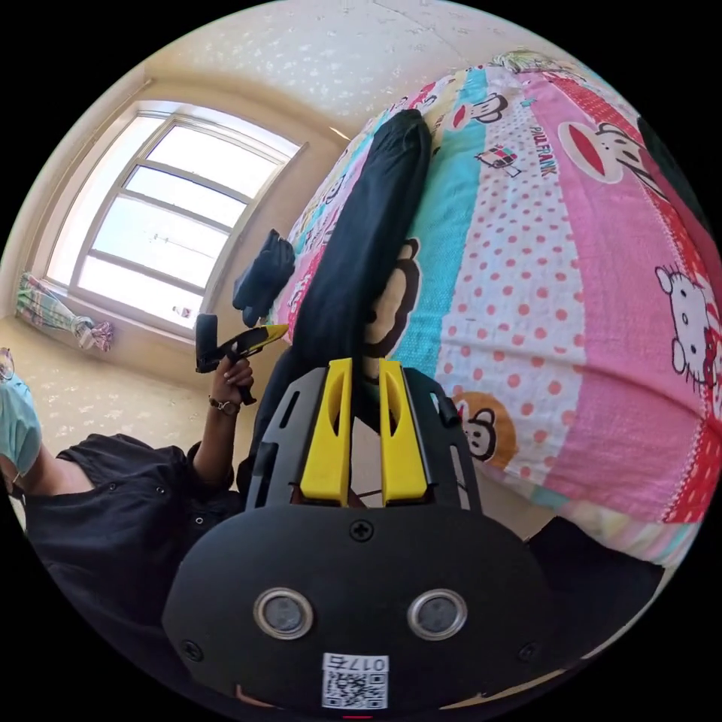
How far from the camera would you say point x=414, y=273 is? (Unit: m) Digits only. 0.204
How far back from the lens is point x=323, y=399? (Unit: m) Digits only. 0.090
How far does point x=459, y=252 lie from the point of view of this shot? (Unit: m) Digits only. 0.169
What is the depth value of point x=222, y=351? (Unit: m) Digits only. 0.322
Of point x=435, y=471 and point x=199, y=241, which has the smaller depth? point x=435, y=471
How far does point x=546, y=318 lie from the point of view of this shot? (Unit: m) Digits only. 0.098
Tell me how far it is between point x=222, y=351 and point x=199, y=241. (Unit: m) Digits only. 1.430
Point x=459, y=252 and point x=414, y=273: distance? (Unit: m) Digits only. 0.051
